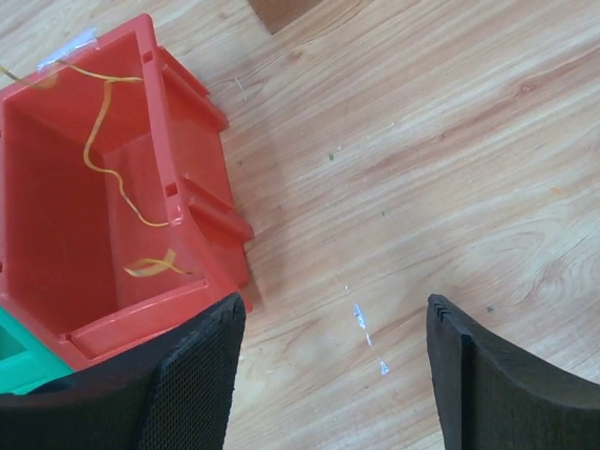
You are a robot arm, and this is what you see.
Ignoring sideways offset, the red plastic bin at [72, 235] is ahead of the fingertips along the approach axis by 0.114 metres.
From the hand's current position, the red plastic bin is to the left.
